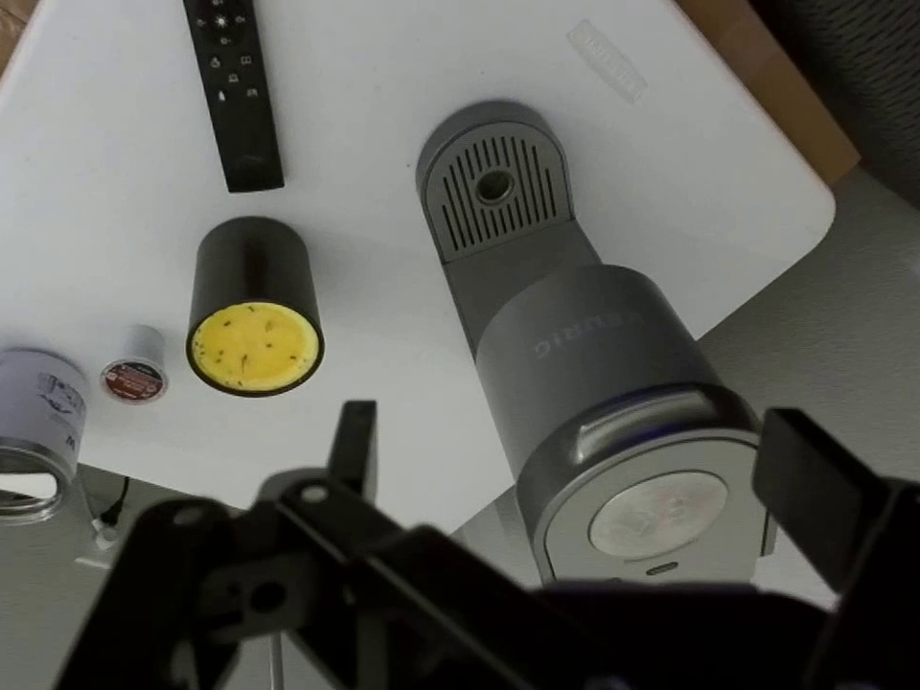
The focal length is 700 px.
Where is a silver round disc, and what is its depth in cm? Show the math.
Location: (654, 518)
Edge pixels: (590, 541), (726, 488)
Span in the image = √((726 - 590)² + (541 - 488)²) = 146 px
True span ≈ 6.2 cm
Depth = focal length × true span / span in the image = 700 × 6.2 / 146 = 29.7 cm
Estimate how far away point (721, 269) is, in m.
0.647
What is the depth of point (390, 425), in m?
0.711
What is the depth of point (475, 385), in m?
0.696
